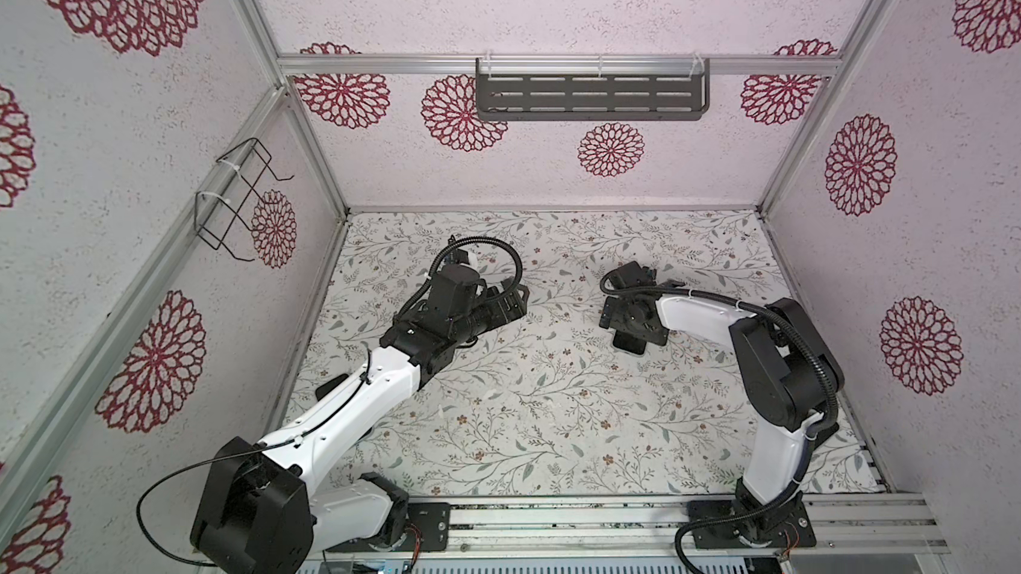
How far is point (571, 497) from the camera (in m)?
0.79
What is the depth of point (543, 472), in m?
0.82
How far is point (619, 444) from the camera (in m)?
0.85
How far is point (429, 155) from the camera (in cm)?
114.5
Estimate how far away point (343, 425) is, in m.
0.47
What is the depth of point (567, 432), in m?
0.86
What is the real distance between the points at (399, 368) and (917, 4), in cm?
105.6
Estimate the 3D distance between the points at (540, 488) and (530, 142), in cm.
77.0
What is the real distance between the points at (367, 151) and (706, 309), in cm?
89.4
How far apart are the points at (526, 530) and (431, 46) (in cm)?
94.0
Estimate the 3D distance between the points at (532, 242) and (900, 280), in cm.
77.1
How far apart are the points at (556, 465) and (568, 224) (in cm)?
60.2
